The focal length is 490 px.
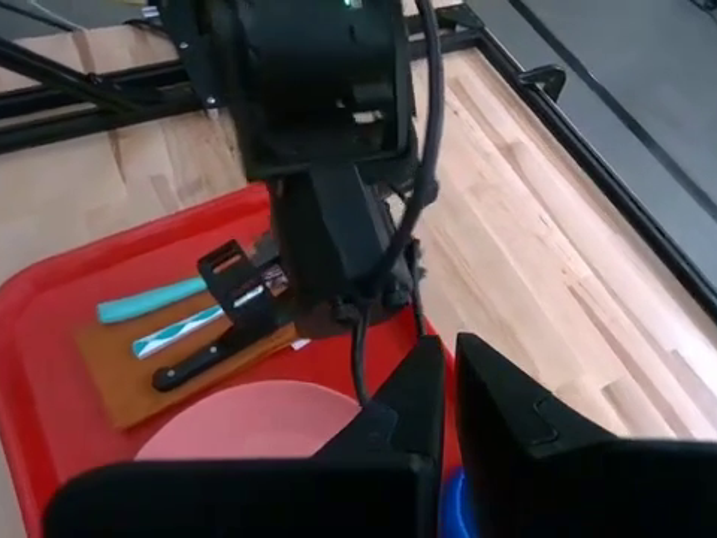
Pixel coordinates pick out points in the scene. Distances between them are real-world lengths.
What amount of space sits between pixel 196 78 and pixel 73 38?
19.0cm

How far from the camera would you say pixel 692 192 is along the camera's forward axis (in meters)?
1.807

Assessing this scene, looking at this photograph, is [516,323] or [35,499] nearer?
[35,499]

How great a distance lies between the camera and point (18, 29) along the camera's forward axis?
2.168 ft

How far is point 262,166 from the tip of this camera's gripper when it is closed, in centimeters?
14.5

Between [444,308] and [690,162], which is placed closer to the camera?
[444,308]

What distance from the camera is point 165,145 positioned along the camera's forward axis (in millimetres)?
583

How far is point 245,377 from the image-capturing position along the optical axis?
450mm

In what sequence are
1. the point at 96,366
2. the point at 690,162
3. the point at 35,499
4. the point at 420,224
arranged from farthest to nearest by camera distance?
the point at 690,162, the point at 420,224, the point at 96,366, the point at 35,499

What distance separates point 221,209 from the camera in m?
0.519

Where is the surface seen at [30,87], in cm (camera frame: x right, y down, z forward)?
(-37.5, -20.8, 58.4)

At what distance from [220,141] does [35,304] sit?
261 mm

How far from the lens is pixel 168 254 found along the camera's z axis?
1.652 feet

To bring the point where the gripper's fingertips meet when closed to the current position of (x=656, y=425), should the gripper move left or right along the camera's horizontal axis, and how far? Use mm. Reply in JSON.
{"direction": "right", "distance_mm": 280}

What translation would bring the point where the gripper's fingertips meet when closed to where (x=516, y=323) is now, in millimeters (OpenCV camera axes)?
(149, 40, 397)

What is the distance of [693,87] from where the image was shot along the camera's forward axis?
2.152 m

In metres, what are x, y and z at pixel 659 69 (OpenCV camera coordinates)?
(1.455, -0.966, 2.200)

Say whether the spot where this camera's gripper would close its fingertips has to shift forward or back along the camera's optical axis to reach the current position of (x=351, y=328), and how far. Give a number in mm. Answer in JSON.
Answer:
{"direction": "forward", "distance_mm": 140}

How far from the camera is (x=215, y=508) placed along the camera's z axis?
0.035 meters

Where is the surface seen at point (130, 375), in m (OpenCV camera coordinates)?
(-0.199, 0.094, 0.441)

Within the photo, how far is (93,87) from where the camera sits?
0.535 m

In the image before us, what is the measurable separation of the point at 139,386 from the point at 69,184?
0.823 ft

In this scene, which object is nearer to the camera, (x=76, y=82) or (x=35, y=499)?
(x=35, y=499)

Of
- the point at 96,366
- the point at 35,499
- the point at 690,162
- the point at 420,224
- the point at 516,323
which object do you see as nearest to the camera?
the point at 35,499

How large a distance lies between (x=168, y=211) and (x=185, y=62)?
21.4 centimetres

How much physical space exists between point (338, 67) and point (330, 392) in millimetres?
299

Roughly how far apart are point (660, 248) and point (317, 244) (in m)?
0.520
